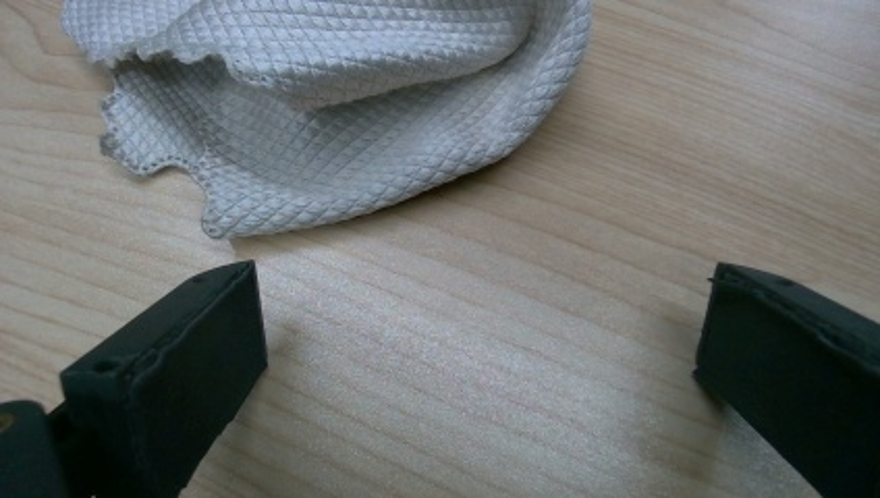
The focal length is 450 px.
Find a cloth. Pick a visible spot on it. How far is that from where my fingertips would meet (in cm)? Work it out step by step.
Where the fingertips would meet: pixel (474, 283), depth ≈ 11.2 cm
Cloth: pixel (333, 94), depth ≈ 9.8 cm
Ahead = object depth − fingertip depth = 9.8 − 11.2 = -1.4 cm
Right of the fingertips ≈ -3.2 cm
Down from the fingertips ≈ -4.2 cm
Total distance = √(ahead² + right² + down²) = √((-1.4)² + (-3.2)² + (-4.2)²) = 5.5 cm
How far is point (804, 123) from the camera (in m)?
0.13
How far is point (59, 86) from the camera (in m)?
0.13
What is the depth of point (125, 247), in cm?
10.9
